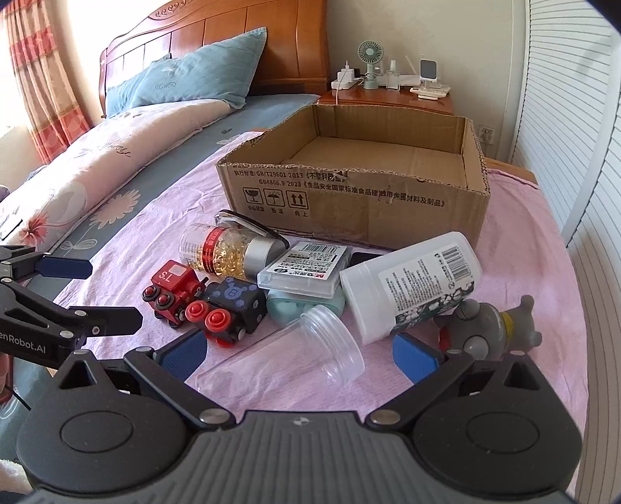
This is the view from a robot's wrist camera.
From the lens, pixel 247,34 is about 919 millimetres away.
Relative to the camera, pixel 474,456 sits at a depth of 38 millimetres.
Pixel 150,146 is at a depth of 688 millimetres.
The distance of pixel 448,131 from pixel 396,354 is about 371 millimetres.
